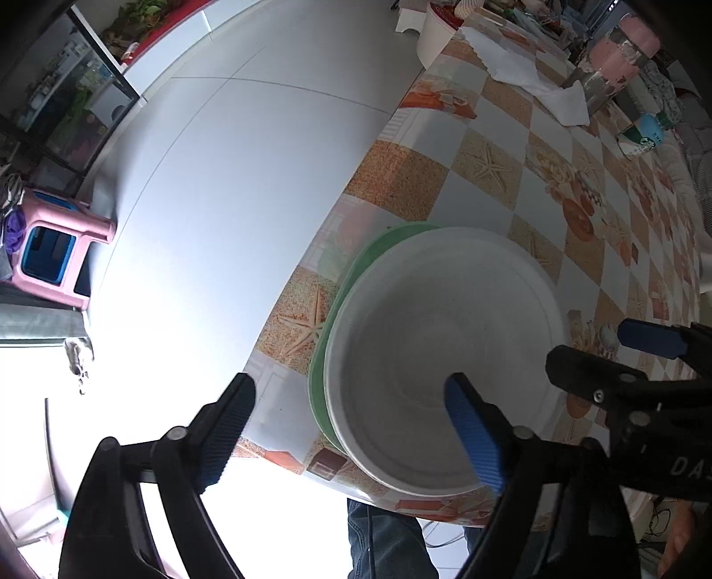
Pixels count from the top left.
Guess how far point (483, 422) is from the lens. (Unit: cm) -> 7.4 centimetres.
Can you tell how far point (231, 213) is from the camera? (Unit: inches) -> 31.6 inches.
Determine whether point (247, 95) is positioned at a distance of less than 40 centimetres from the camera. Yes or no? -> No.
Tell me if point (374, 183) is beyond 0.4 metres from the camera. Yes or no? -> No.
